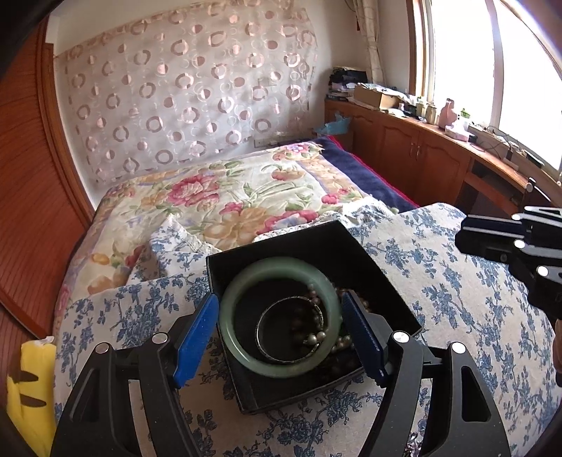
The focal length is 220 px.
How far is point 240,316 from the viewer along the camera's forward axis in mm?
189

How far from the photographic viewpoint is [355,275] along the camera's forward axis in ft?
0.608

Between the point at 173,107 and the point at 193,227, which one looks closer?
the point at 193,227

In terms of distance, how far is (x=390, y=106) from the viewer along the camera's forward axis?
126.9 cm

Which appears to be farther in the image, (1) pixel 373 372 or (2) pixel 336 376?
(2) pixel 336 376

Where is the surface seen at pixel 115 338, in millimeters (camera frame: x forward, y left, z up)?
(168, 183, -110)

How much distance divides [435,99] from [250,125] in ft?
5.546

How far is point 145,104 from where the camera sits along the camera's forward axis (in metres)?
1.264

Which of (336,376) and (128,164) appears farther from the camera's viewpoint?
(128,164)

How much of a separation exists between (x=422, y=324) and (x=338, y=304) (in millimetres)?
131

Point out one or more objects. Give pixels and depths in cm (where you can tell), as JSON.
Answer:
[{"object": "pearl bead strand", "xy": [318, 338]}, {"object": "thin silver bangle", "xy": [261, 337]}, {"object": "yellow toy", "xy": [28, 387]}, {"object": "open black box", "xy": [302, 239], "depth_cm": 19.6}, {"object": "flowered bed", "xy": [228, 203], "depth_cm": 84.4}, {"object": "pale green jade bangle", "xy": [242, 337]}]

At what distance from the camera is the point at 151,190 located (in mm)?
996

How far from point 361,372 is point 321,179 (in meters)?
0.931

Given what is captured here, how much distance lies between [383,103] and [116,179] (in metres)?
2.356

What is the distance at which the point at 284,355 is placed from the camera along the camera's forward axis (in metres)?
0.157

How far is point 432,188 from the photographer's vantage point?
1.109m

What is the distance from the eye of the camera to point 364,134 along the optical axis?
1.523 meters

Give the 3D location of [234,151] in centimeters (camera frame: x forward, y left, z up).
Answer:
(187.3, 42.9, 82.1)
